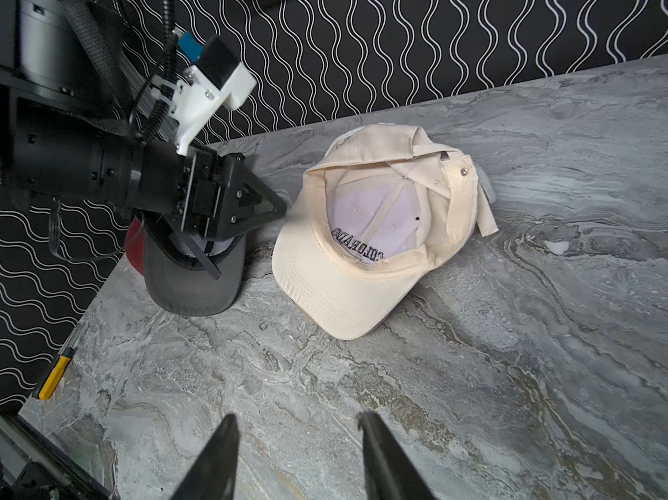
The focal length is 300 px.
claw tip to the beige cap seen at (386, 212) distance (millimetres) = 316
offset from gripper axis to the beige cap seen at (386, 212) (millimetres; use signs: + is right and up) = (101, -32)
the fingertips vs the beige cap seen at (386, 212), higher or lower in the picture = lower
